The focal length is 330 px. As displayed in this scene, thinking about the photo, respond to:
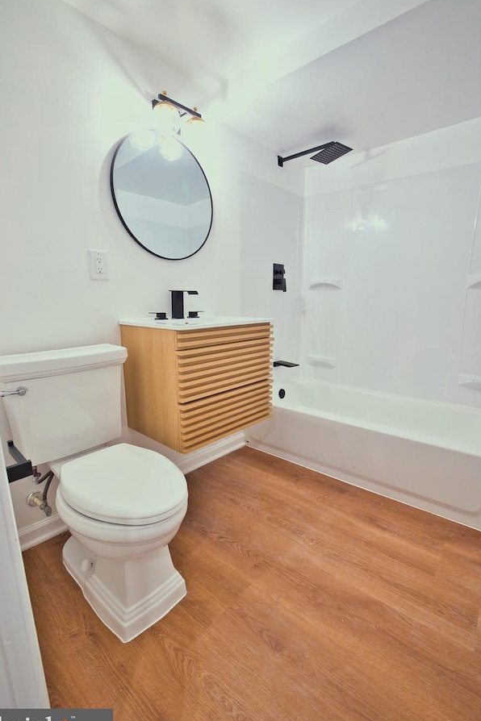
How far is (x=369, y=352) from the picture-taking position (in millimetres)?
2480

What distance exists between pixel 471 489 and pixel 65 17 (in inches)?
102

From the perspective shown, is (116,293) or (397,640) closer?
(397,640)

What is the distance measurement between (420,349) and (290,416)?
1.06m

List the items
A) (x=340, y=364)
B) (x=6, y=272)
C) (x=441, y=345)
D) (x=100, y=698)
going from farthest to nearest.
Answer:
1. (x=340, y=364)
2. (x=441, y=345)
3. (x=6, y=272)
4. (x=100, y=698)

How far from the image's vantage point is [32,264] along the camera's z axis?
1311mm

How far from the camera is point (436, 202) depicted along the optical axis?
2.09m

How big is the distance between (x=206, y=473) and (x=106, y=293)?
115cm

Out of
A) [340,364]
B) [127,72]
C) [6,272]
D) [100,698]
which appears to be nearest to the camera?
[100,698]

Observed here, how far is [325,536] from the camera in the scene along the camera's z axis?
143cm

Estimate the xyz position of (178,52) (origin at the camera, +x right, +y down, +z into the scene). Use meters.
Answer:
(-0.29, -1.46, 1.56)

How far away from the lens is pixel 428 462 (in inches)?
59.9

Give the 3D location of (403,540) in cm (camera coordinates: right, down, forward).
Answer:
(71, 78, 140)

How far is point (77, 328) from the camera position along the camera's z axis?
146cm

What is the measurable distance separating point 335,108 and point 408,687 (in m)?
2.53

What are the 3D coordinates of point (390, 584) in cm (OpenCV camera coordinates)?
(55, 83, 119)

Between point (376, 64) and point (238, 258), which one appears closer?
point (376, 64)

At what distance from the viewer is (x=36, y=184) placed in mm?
1294

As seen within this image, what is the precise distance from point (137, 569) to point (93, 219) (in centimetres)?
141

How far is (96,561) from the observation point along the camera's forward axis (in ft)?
3.81

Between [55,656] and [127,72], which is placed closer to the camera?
[55,656]

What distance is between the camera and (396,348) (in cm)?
235

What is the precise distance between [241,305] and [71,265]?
3.67 feet
